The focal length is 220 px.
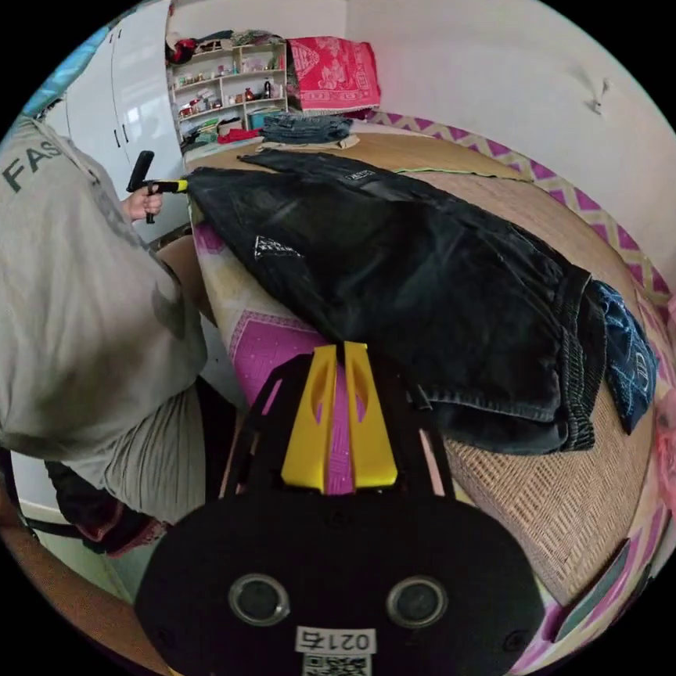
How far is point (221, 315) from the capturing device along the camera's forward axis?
25.5 cm

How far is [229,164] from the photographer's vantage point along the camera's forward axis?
64.0 centimetres

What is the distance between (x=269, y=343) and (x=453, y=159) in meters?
1.220

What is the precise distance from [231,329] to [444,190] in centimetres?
60.0

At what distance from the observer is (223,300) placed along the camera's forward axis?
0.268 metres

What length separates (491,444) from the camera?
172 mm

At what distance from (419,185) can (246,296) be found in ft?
1.576

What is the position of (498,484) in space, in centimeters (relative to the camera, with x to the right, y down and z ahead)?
(16.3, 14.8, 15.9)

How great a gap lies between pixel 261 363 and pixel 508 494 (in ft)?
0.962

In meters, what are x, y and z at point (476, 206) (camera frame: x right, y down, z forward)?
(0.309, -0.300, 0.395)

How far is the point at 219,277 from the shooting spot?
0.292m

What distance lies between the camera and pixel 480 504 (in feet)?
0.508

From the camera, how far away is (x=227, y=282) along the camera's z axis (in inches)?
11.21

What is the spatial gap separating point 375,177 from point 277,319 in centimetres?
46.5

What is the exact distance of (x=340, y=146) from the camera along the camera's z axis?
682mm

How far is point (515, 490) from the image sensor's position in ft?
0.500

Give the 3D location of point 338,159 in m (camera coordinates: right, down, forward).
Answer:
(-0.004, -0.546, 0.558)
